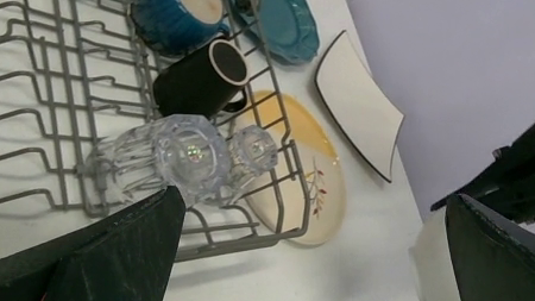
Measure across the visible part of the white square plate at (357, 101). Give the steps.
Actual size ≈ 22.4 cm
Edge pixels: (324, 52), (394, 157)
Apparent size = sqrt((394 - 324)^2 + (157 - 52)^2) = 126 px
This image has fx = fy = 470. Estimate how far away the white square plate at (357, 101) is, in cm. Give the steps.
Depth = focal length * actual size / apparent size = 470 * 22.4 / 126 = 83.6 cm
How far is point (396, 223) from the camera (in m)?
0.781
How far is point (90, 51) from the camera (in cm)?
42.1
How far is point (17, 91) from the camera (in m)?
0.358
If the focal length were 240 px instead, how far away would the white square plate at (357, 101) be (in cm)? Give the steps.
Depth = focal length * actual size / apparent size = 240 * 22.4 / 126 = 42.7 cm
